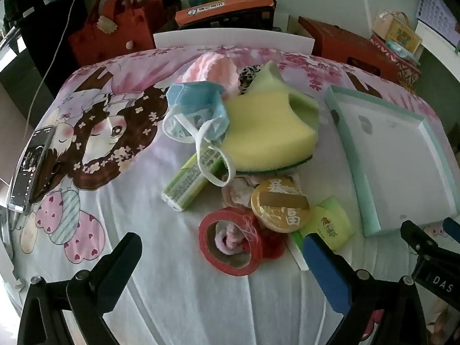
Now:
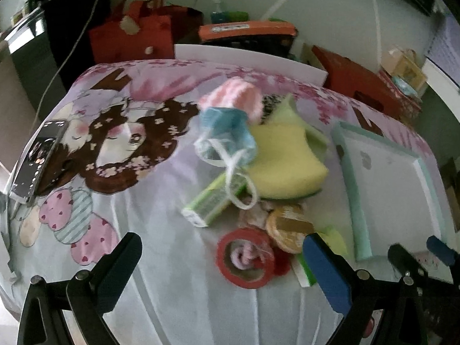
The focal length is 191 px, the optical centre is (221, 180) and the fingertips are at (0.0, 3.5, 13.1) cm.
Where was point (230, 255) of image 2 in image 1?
[214, 239]
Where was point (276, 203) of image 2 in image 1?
[262, 177]
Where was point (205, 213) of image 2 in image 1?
[178, 195]
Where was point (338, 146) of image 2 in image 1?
[333, 112]
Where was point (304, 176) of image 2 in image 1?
[288, 142]
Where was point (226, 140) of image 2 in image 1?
[195, 114]
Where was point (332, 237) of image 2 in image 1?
[333, 212]
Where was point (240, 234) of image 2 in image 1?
[220, 215]
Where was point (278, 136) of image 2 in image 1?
[258, 105]
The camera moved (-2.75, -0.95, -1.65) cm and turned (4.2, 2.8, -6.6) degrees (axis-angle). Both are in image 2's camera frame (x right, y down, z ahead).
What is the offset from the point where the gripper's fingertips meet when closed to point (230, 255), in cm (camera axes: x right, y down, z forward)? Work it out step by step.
In image 1: (214, 239)
Lens distortion: small
Corrected for the turn = (214, 239) rotated by (-4.2, -2.8, 6.6) degrees = (197, 253)
Parallax in x = 197 - 230 = -33 px
Pixels from centre = 197 - 221 = -24 px
Depth = (focal length · move right - pixels from centre · move ahead) / parallax = (191 · (-2.75) - (-24) · (-1.65)) / (-33) = (-525.25 - 39.6) / (-33) = -564.85 / (-33) = 17.1 cm
Right of the camera ≈ 0.9 cm
Down from the camera ≈ 7.1 cm
From the fingertips = (right, down, depth) - fingertips = (0.9, 7.1, 17.1) - (0.0, 3.5, 13.1) = (0.9, 3.6, 4.0) cm
Between the fingers? no
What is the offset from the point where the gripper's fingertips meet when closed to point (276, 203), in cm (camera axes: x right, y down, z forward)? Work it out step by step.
In image 1: (262, 177)
Lens distortion: too large to triangulate
Depth by eye ≈ 18.2 cm
Right of the camera ≈ 5.5 cm
Down from the camera ≈ 2.3 cm
From the fingertips = (right, down, depth) - fingertips = (5.5, 2.3, 18.2) - (0.0, 3.5, 13.1) = (5.5, -1.2, 5.1) cm
Between the fingers? no
